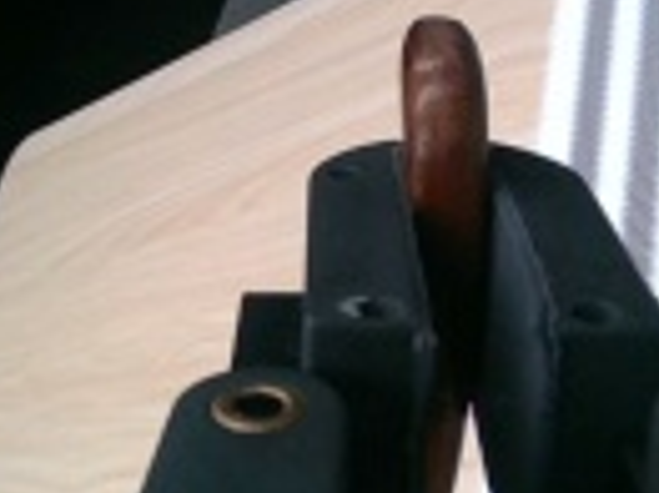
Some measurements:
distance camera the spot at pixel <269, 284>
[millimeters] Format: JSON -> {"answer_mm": 445}
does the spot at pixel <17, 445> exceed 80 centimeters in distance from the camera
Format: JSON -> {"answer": false}
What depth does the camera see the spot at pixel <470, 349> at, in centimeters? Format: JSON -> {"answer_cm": 9.8}
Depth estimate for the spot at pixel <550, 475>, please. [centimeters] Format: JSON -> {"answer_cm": 7.6}
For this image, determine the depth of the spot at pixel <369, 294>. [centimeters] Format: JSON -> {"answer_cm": 8.0}
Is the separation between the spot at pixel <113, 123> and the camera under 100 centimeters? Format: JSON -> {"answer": true}
